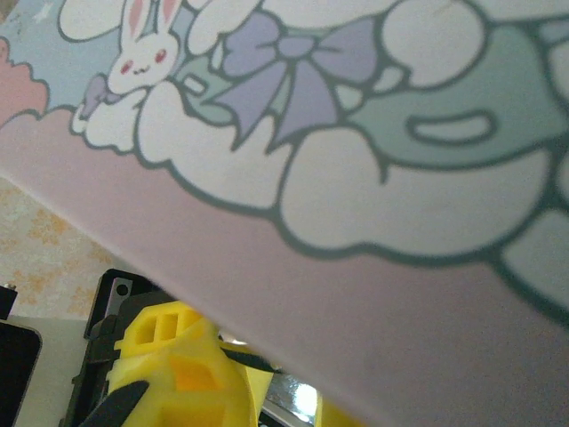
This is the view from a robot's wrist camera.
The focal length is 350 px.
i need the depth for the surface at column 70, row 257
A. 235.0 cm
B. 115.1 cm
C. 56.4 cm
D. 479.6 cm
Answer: C
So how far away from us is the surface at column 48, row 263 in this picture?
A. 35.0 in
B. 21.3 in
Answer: B
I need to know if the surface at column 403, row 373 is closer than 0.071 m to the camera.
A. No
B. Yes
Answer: B
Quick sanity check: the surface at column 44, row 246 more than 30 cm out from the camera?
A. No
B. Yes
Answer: B
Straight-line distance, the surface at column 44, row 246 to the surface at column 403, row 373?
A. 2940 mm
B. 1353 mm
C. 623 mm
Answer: C
